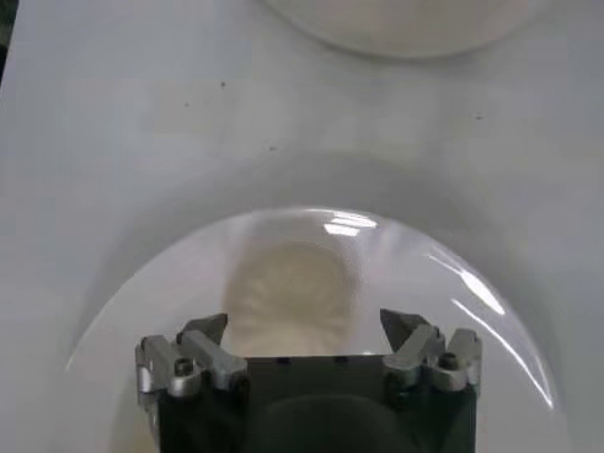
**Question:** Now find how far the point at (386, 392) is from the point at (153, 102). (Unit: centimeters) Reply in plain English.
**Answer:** In the real scene, the point at (153, 102) and the point at (386, 392) are separated by 25.3 centimeters, point to point.

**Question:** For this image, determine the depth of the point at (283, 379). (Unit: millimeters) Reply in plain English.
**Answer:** The point at (283, 379) is at a depth of 148 millimeters.

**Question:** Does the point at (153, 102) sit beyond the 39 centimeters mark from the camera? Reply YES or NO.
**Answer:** NO

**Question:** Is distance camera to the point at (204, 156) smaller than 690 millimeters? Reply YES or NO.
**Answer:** YES

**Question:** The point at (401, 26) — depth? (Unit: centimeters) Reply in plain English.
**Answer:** The camera is separated from the point at (401, 26) by 30.3 centimeters.

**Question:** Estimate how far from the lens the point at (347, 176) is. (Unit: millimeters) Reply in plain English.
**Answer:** Along the camera's viewing axis, the point at (347, 176) is 291 millimeters out.

